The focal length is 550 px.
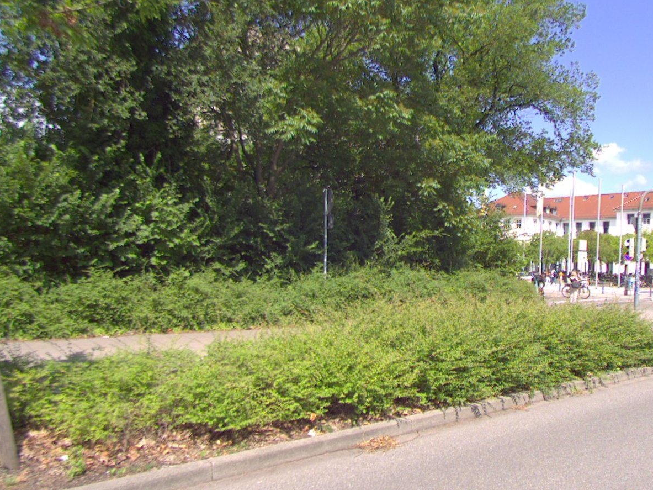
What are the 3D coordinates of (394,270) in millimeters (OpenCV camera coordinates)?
(1838, 677, 14620)

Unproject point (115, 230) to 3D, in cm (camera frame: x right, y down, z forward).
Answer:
(-415, -26, 1135)

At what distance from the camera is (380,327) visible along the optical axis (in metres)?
5.94

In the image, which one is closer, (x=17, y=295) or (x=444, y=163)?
(x=17, y=295)

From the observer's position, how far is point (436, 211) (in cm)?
1635

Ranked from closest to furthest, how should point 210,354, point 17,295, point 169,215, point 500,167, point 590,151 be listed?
point 210,354 → point 17,295 → point 169,215 → point 500,167 → point 590,151

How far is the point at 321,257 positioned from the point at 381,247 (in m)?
1.97

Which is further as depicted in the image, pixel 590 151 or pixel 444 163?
pixel 590 151

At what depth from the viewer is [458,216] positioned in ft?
51.1

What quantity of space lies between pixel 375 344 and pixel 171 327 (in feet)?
20.2

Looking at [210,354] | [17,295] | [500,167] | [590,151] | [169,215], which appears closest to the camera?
[210,354]

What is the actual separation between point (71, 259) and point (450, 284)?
9.75 m

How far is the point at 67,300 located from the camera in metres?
9.73

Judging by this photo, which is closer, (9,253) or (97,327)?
(97,327)

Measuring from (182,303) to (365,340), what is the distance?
6.02m

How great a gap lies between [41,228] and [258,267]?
15.5 feet

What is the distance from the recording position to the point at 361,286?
13.3 meters

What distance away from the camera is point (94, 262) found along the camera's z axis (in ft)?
34.6

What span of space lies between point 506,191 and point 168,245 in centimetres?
1711

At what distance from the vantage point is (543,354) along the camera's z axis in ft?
22.3

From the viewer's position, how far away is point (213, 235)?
1309cm

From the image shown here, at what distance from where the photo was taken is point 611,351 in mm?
7870

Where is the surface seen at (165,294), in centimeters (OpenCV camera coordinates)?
(-306, 93, 1084)
